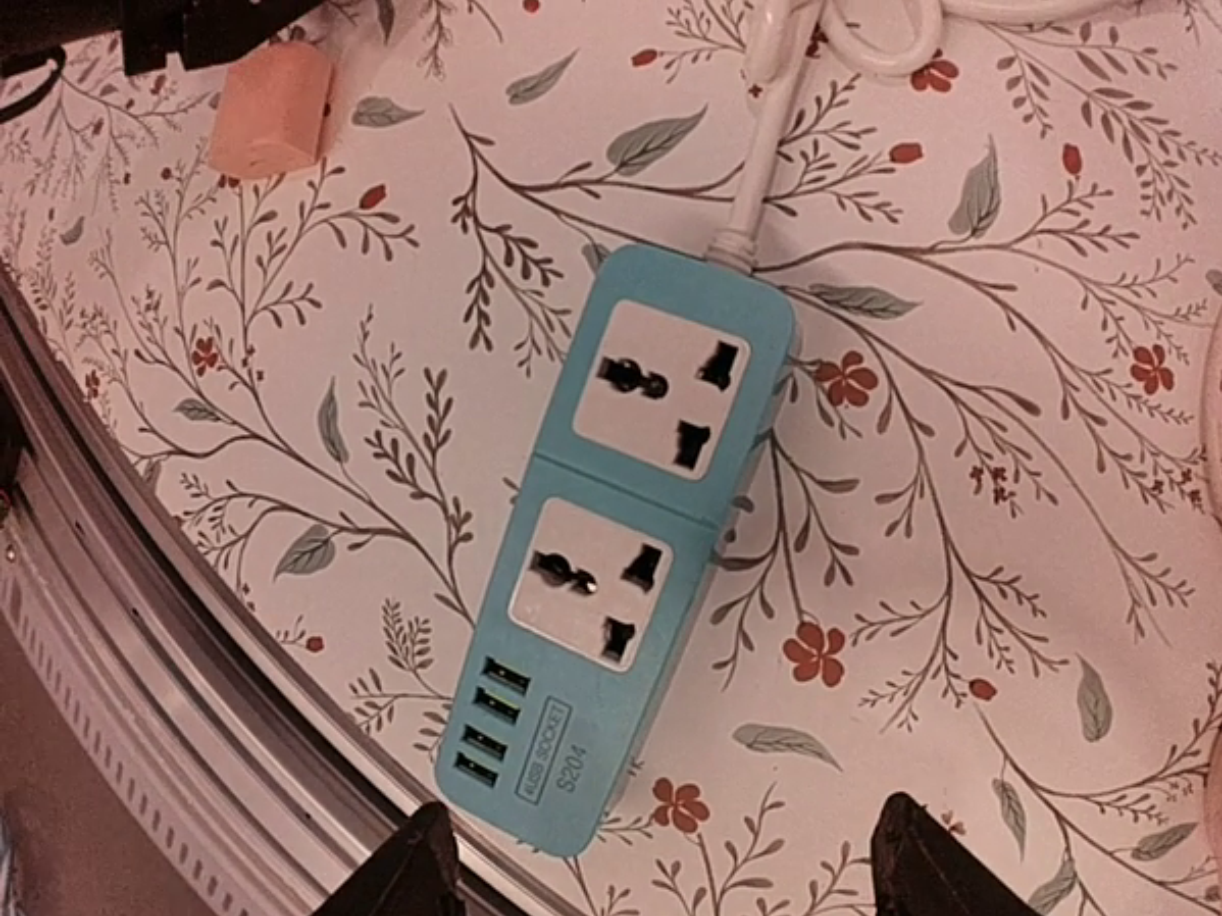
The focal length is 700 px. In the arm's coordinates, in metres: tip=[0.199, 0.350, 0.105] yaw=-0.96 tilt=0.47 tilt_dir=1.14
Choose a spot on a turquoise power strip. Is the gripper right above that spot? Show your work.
Turquoise power strip: pixel (635, 547)
Where the gripper would land: (749, 660)
Offset right in the image ≈ -0.023 m
Offset up in the image ≈ 0.035 m
Image right, in the arm's axes = (cos(yaw), sin(yaw)) = (cos(-0.96), sin(-0.96)) = (0.574, -0.819)
Image up, in the arm's axes = (-sin(yaw), cos(yaw)) = (0.819, 0.574)
Move = offset right × image right + offset up × image up = -0.023 × (0.574, -0.819) + 0.035 × (0.819, 0.574) = (0.015, 0.039) m
Goal = tip + move = (0.199, 0.350) + (0.015, 0.039) = (0.214, 0.389) m
Length of the move = √(0.015² + 0.039²) = 0.042 m
Lined up (within 0.02 m)? 0.042 ≥ 0.02, so no
